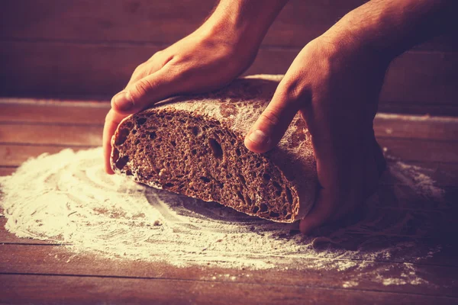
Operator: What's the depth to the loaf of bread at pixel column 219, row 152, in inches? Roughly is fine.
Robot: 23
